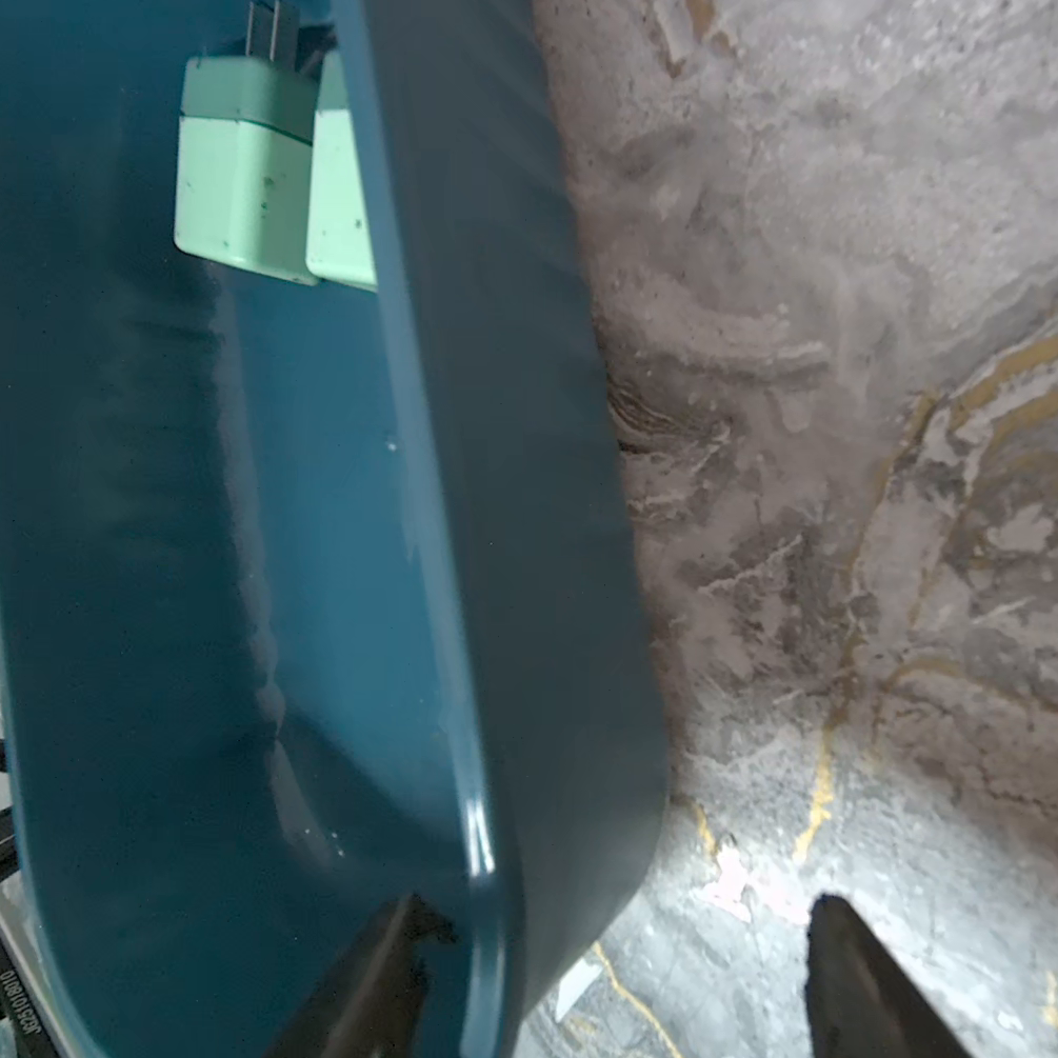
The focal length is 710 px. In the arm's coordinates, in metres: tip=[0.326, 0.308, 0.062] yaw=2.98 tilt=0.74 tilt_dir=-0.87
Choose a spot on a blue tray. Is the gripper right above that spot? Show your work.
Blue tray: pixel (331, 694)
Going straight down, the gripper lands at: (769, 830)
Gap right in the image ~ -0.130 m
Gap up in the image ~ 0.008 m
Image right, in the arm's axes = (cos(yaw), sin(yaw)) = (cos(2.98), sin(2.98)) = (-0.987, 0.161)
Image up, in the arm's axes = (-sin(yaw), cos(yaw)) = (-0.161, -0.987)
Move = gap right * image right + gap up * image up = -0.130 * (-0.987, 0.161) + 0.008 * (-0.161, -0.987) = (0.127, -0.029) m
New position = tip + move = (0.326, 0.308) + (0.127, -0.029) = (0.453, 0.279) m
Distance to move = sqrt(0.127**2 + (-0.029)**2) = 0.130 m
Lined up (within 0.02 m)? 0.130 >= 0.02, so no
